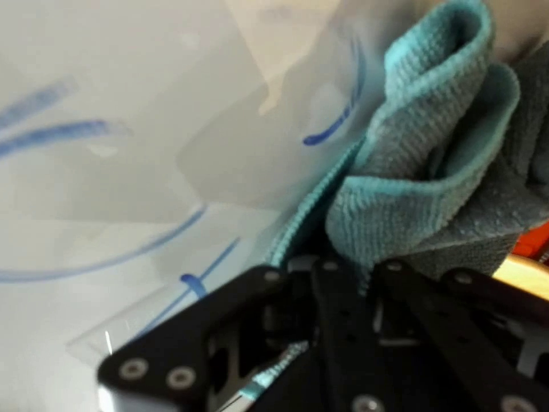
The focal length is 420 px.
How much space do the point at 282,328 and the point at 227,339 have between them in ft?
0.090

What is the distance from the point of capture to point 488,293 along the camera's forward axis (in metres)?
0.116

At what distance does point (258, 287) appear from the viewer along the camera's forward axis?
0.375 feet

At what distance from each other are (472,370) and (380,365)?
0.059 ft

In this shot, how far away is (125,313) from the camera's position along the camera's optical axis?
6.17 inches

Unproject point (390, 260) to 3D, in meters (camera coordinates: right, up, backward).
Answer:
(0.037, -0.017, -0.136)

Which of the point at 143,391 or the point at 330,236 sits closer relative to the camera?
the point at 143,391

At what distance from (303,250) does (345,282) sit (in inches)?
1.69

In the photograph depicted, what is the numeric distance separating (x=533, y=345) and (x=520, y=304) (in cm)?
1.0

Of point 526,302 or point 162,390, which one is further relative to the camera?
point 526,302

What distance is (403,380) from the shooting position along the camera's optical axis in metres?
0.073

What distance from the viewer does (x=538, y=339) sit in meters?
0.105

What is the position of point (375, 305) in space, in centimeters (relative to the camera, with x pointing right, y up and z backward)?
(3.1, -3.1, -13.1)

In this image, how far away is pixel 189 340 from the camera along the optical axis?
9.1cm

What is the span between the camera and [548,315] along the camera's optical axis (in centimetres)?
10.7

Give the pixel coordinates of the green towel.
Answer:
(396, 217)

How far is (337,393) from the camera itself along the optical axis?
0.073 meters

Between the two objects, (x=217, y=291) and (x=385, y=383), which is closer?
(x=385, y=383)
